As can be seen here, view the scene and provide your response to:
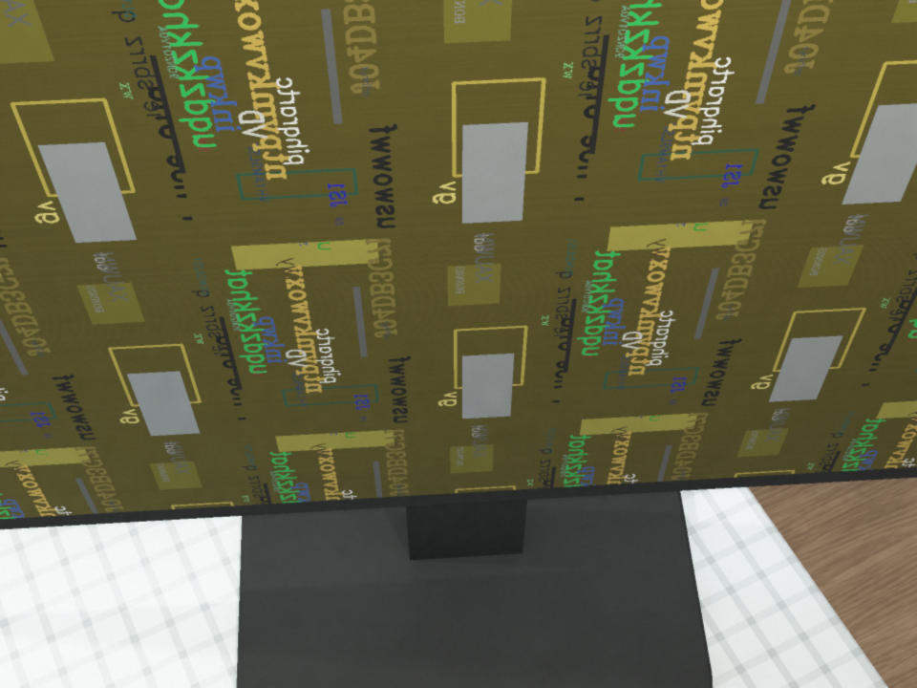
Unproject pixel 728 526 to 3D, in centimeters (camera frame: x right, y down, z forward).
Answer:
(13.5, 9.1, 66.6)

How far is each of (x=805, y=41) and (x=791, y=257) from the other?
3.89 inches

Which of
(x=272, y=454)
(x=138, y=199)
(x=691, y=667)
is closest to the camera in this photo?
(x=138, y=199)

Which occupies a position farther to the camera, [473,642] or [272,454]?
[473,642]

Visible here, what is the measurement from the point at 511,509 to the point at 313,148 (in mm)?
268

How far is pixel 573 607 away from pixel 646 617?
3.5 cm

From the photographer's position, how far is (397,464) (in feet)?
1.785

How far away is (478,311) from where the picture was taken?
1.500 feet

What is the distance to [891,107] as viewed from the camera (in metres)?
0.385

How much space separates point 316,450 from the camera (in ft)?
1.739

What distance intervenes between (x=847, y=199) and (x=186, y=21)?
0.211m

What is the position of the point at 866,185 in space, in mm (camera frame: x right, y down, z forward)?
(127, -49, 414)

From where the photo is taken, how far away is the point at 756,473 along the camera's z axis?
0.570 m

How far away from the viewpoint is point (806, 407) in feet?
1.726

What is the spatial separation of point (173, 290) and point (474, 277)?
3.90 inches

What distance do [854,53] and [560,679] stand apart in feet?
1.135

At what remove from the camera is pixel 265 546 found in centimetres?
65.0

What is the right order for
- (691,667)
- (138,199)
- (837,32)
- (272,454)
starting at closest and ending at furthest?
(837,32), (138,199), (272,454), (691,667)

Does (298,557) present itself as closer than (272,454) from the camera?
No

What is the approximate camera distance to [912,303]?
1.541 feet

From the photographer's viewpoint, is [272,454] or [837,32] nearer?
[837,32]

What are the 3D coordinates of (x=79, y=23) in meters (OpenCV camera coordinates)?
(-0.097, -0.082, 0.339)

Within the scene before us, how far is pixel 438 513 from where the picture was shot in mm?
606
